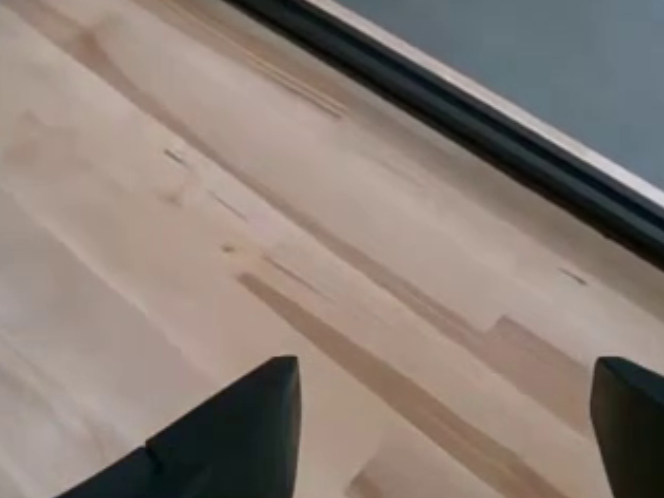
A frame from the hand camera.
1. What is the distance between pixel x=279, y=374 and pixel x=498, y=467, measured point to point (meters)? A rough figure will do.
approx 0.23 m
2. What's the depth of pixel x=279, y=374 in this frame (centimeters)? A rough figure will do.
The camera is 10 cm from pixel x=279, y=374.
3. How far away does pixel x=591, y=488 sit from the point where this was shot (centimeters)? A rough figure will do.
Its depth is about 28 cm.
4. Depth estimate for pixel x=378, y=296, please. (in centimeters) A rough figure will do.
Looks like 34 cm.
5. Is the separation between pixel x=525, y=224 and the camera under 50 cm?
Yes
